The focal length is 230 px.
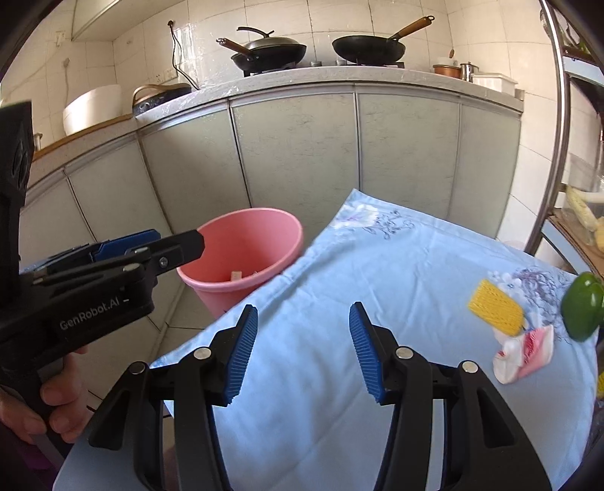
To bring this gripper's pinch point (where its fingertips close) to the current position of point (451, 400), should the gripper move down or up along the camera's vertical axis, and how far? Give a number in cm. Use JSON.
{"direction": "down", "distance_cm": 1.7}

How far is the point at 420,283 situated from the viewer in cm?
27.2

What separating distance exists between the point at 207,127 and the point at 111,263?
0.741 meters

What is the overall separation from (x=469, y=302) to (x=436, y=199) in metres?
0.718

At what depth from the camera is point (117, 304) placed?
6.3cm

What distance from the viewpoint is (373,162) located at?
72.9 cm

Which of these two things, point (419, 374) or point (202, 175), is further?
point (202, 175)

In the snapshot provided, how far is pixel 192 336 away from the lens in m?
0.781

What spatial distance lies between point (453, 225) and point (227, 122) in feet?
2.270

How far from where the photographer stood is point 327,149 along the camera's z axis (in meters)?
0.705

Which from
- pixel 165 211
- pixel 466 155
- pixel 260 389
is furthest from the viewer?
pixel 165 211

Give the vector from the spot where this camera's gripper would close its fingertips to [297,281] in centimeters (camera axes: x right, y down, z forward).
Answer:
(-0.8, 0.4, 16.6)

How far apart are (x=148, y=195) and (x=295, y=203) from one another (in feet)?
1.871

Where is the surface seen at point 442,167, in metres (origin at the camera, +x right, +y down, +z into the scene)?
(0.523, -0.306, 0.719)

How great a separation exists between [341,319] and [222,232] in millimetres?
320

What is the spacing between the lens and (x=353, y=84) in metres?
0.568

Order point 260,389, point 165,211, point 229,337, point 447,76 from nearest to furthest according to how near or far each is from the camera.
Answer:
1. point 229,337
2. point 260,389
3. point 447,76
4. point 165,211

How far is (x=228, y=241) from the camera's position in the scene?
1.562 ft

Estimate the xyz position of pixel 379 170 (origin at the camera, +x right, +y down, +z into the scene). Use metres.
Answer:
(0.267, -0.272, 0.743)

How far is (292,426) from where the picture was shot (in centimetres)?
15.7

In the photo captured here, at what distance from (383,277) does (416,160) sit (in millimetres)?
624

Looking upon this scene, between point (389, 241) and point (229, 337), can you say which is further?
point (389, 241)

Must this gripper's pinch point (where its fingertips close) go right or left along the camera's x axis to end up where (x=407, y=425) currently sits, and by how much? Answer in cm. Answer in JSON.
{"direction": "right", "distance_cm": 2.7}

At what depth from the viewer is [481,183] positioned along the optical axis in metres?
0.738

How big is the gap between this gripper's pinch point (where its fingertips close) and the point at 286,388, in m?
0.112

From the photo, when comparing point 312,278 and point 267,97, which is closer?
point 312,278

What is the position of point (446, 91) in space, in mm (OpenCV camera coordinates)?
(489, -538, 538)
